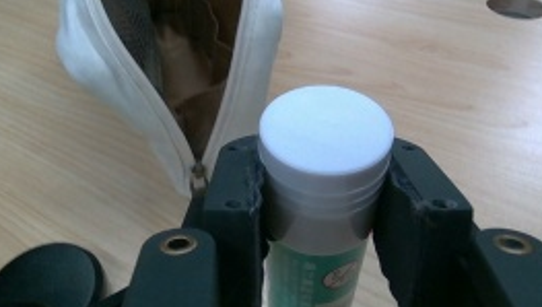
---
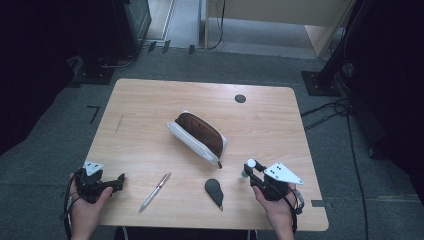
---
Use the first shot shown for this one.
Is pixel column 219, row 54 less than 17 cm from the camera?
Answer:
No
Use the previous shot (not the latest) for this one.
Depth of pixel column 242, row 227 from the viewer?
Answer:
Around 7.4 cm
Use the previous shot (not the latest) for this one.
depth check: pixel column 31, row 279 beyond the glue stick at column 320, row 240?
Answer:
Yes
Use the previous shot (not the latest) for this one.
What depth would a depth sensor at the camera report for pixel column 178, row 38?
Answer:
Around 36.0 cm
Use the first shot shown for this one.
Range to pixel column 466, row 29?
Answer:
Around 35.4 cm
